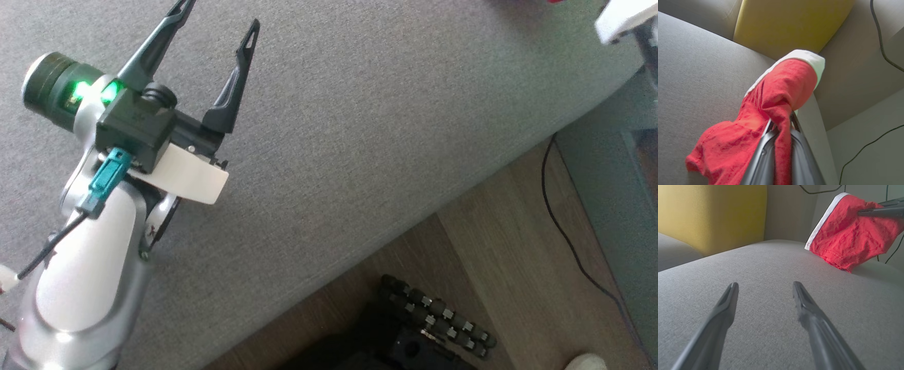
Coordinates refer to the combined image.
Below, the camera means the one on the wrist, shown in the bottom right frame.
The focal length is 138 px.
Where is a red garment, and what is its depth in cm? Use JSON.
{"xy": [849, 239], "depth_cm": 29.9}
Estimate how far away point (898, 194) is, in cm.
57.9
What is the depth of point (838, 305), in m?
0.199
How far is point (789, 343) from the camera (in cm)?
13.1
